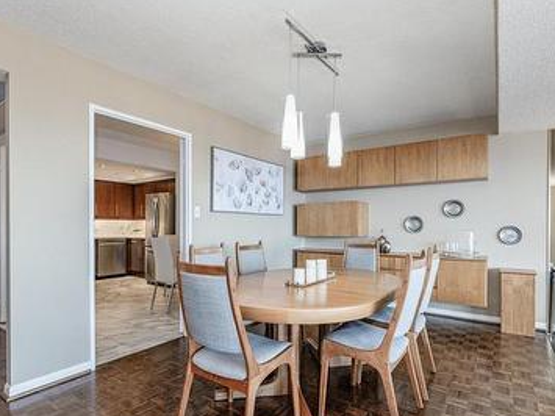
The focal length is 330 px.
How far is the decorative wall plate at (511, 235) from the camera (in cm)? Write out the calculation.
Endpoints: (496, 235), (522, 235)
True size: about 30.6 cm
Size in pixels = 522 - 496 = 26 px
Depth = focal length * true size / size in pixels = 330 * 30.6 / 26 = 388.4 cm
